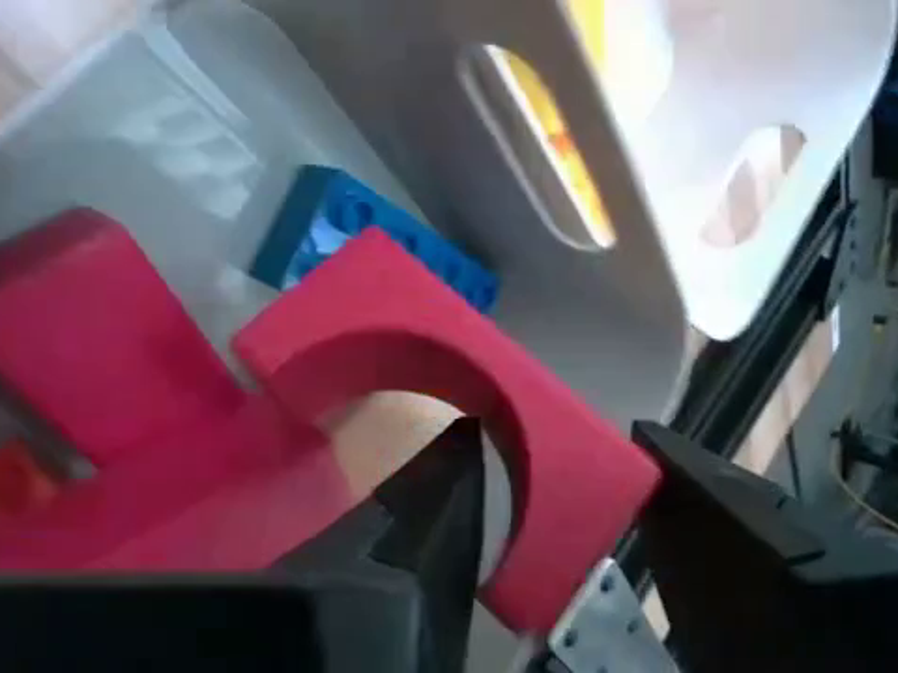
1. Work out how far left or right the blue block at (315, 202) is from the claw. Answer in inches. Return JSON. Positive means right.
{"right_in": -2.2}
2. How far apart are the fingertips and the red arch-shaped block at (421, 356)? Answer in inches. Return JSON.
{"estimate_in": 1.3}
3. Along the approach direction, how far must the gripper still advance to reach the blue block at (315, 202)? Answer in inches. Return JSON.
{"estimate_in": 1.9}
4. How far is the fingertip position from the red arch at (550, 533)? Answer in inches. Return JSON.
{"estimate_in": 1.2}
